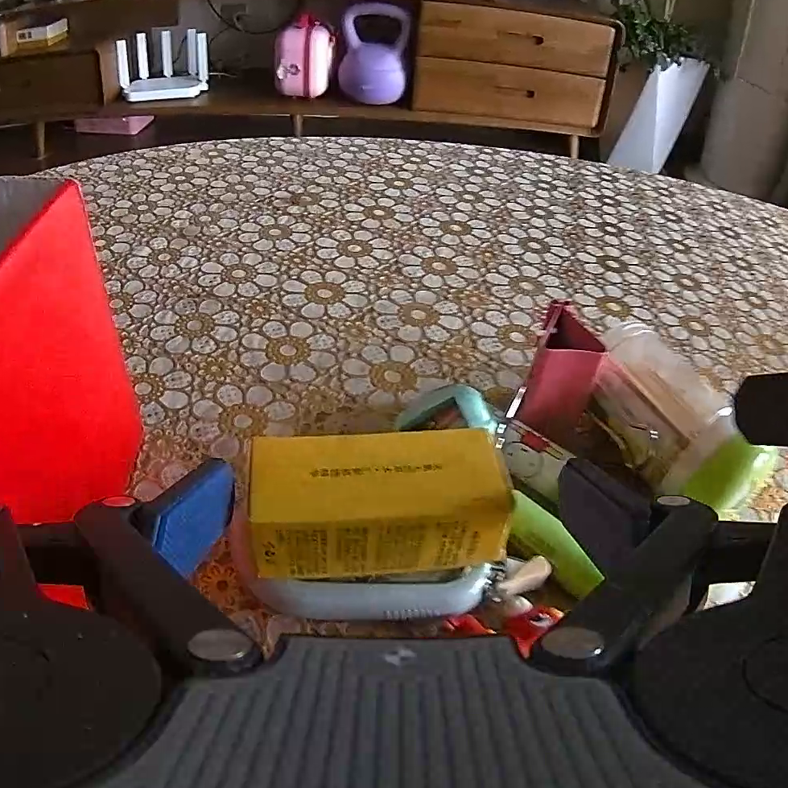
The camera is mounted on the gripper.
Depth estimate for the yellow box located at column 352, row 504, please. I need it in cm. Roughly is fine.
15 cm

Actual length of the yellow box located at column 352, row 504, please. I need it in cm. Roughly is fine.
7 cm

